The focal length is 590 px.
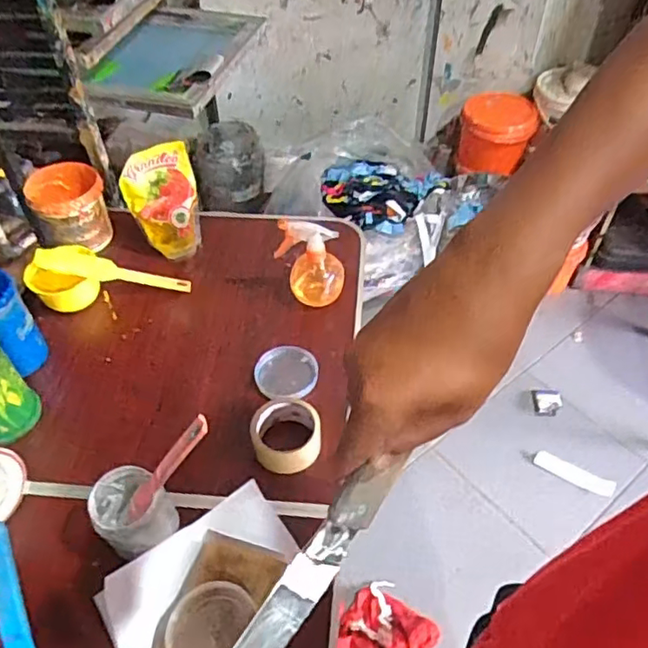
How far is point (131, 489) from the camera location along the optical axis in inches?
28.67

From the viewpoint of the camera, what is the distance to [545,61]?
176.6 cm

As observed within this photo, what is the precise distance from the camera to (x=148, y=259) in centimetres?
106.4

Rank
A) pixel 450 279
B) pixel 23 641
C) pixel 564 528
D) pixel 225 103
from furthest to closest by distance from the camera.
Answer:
pixel 225 103, pixel 564 528, pixel 23 641, pixel 450 279

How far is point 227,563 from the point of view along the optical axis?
0.68 m

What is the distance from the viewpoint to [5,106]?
4.012 ft

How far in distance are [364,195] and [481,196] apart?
338mm

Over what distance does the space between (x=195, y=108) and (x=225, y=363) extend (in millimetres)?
592

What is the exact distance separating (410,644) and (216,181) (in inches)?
59.82

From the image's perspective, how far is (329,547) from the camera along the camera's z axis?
0.33 meters

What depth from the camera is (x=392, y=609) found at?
129.6cm

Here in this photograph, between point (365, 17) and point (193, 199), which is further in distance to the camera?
point (365, 17)

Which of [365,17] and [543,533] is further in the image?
[365,17]

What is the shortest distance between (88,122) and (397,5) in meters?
1.06

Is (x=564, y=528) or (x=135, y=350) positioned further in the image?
(x=564, y=528)

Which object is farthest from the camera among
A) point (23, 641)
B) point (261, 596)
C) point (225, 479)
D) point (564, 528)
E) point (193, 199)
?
point (564, 528)

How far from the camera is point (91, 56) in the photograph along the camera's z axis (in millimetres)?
1169

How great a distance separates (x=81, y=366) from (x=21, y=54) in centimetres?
65.2

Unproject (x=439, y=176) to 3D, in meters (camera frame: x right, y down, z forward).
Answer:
(0.357, -0.456, 1.819)

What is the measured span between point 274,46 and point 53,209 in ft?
3.88

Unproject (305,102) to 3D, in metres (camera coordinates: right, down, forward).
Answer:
(-0.066, -0.785, 2.085)

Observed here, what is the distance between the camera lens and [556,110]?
1.66 meters

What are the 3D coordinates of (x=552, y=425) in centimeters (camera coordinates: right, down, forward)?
(62.2, 27.5, 159.5)
